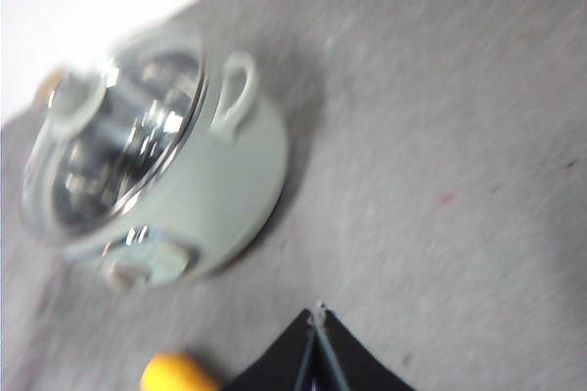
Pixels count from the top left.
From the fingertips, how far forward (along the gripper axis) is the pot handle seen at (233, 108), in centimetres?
~23.6 centimetres
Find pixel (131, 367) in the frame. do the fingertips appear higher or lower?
higher
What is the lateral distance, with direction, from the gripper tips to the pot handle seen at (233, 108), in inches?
2.6 inches left
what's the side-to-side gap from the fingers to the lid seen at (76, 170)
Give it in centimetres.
23.7 centimetres left
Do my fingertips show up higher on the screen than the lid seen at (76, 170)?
no
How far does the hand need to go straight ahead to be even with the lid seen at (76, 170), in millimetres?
~311 millimetres
